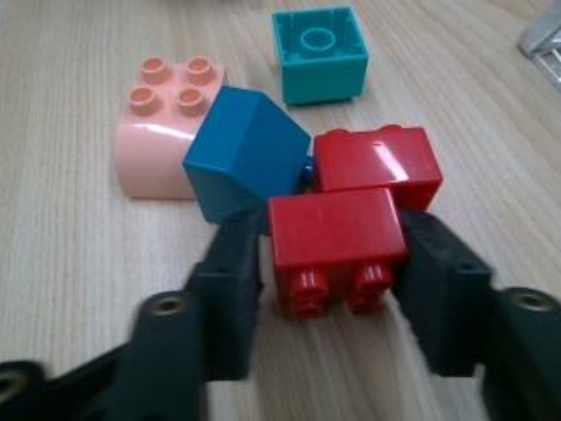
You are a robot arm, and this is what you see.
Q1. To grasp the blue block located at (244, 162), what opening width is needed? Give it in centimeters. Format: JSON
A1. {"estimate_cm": 3.3}

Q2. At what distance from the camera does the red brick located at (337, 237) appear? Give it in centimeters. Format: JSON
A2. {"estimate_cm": 9.0}

